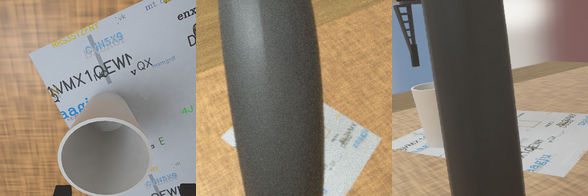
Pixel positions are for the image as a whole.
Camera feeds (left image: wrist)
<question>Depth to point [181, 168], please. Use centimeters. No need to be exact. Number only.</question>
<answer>29</answer>
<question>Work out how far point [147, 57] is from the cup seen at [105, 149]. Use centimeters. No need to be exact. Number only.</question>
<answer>12</answer>
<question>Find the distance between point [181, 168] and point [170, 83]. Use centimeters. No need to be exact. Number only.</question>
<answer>13</answer>
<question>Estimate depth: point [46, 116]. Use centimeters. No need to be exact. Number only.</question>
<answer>27</answer>
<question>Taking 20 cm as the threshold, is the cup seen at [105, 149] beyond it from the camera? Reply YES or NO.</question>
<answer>YES.</answer>
